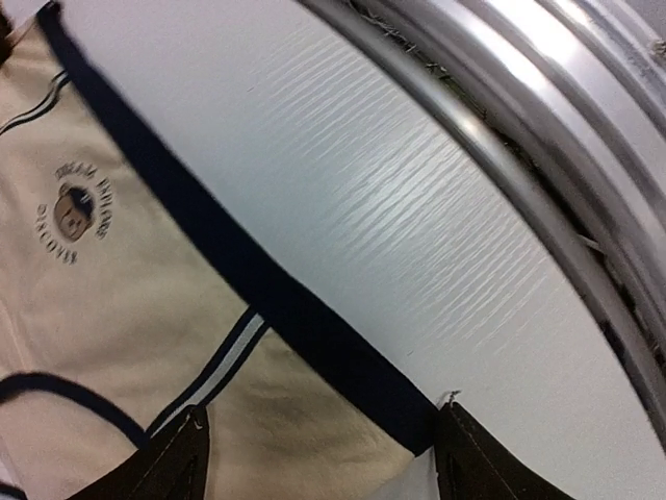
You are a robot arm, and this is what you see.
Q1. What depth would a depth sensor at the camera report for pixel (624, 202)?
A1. Around 0.089 m.

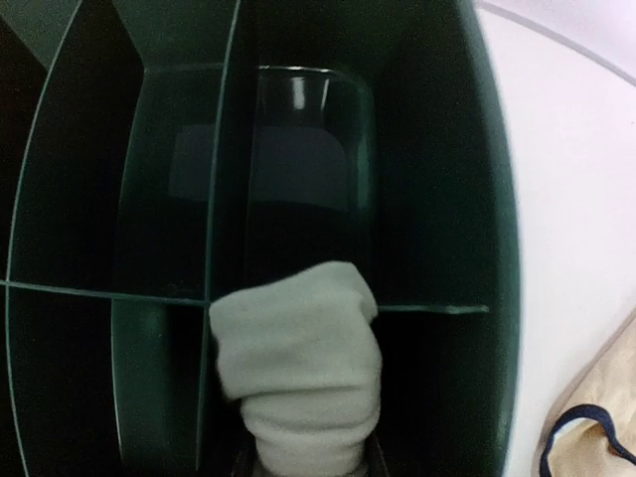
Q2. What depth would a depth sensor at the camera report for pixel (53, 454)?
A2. Around 0.082 m.

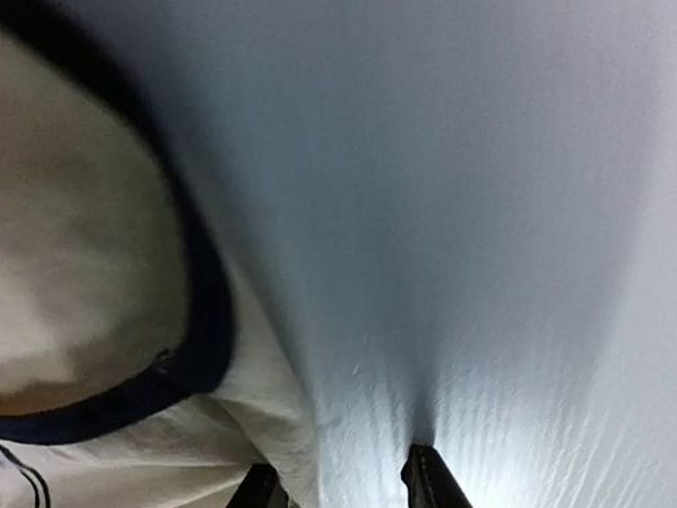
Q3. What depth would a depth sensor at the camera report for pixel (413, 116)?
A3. Around 0.059 m.

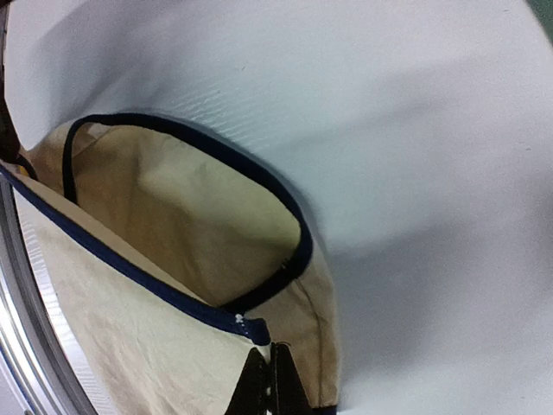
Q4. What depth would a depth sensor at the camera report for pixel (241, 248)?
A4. Around 0.131 m.

